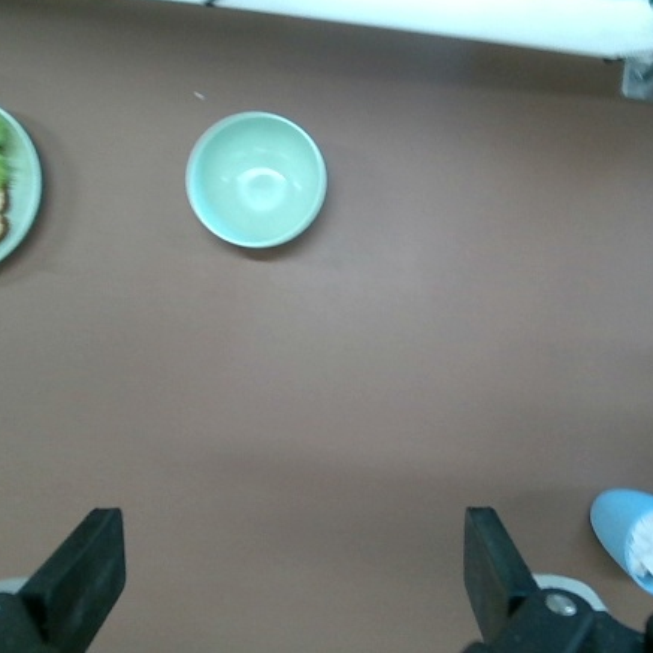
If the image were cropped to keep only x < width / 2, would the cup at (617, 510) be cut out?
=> yes
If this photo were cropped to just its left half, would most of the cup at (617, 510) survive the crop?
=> no
